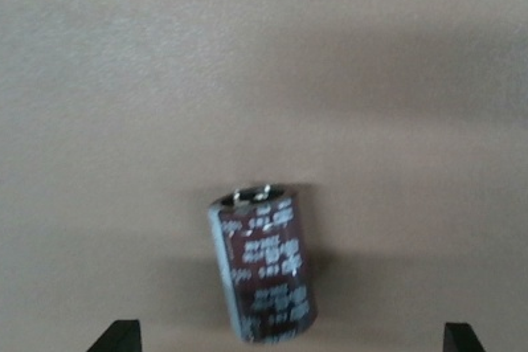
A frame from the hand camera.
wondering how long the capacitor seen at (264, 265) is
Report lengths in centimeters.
5.3

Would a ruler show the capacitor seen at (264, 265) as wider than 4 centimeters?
No.

